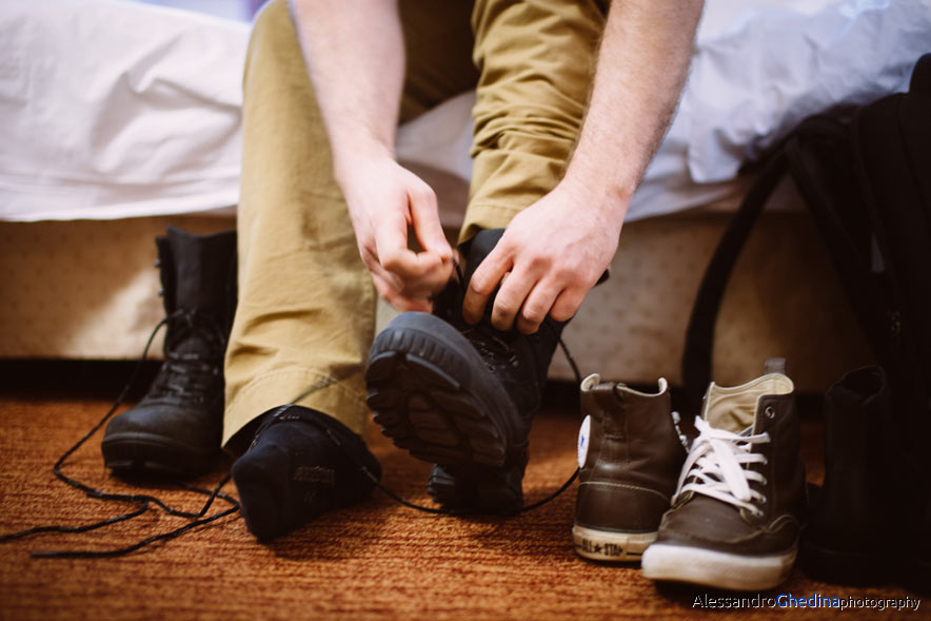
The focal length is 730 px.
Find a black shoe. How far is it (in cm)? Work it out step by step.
Location: (462, 393)
Edges: (471, 241), (477, 509)
Span in the image = √((477 - 471)² + (509 - 241)²) = 268 px
Physical span ≈ 19.3 cm
Depth = focal length × physical span / span in the image = 730 × 19.3 / 268 = 52.6 cm
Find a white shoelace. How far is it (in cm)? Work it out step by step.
Location: (724, 467)
Edges: (693, 443), (766, 500)
Span in the image = √((766 - 693)² + (500 - 443)²) = 93 px
Physical span ≈ 6.8 cm
Depth = focal length × physical span / span in the image = 730 × 6.8 / 93 = 53.4 cm
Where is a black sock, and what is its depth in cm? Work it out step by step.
Location: (300, 470)
Edges: (240, 501), (361, 440)
Span in the image = √((361 - 240)² + (501 - 440)²) = 136 px
Physical span ≈ 10.5 cm
Depth = focal length × physical span / span in the image = 730 × 10.5 / 136 = 56.4 cm
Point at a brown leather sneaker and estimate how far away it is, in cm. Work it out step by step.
Location: (737, 491)
Edges: (708, 584), (773, 373)
Span in the image = √((773 - 708)² + (584 - 373)²) = 221 px
Physical span ≈ 15.7 cm
Depth = focal length × physical span / span in the image = 730 × 15.7 / 221 = 51.9 cm
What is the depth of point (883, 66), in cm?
81.7
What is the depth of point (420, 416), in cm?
52.6
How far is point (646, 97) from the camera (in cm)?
58.3
